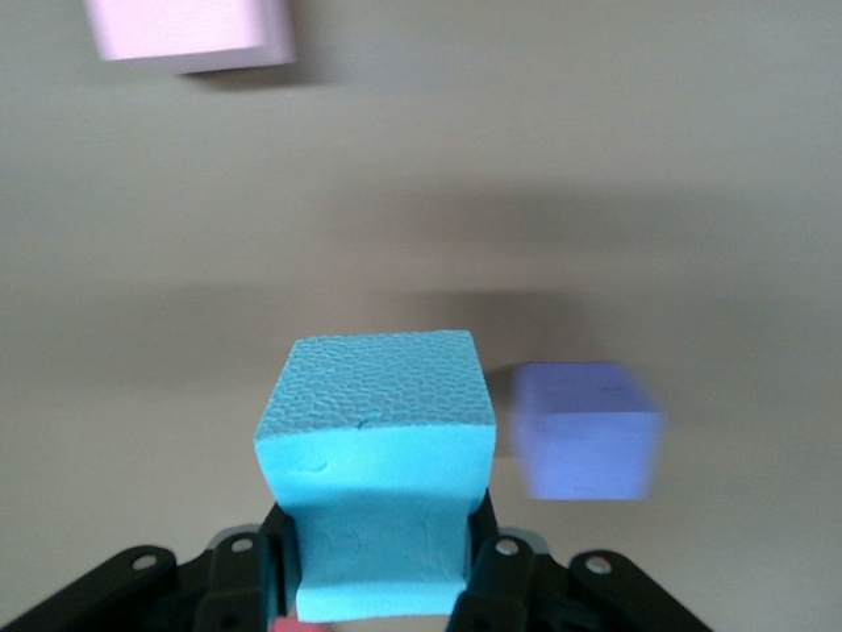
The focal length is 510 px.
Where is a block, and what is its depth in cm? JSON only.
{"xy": [586, 424], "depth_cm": 27.6}
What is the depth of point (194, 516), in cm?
37.2
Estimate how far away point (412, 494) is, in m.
0.126
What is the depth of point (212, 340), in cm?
32.0
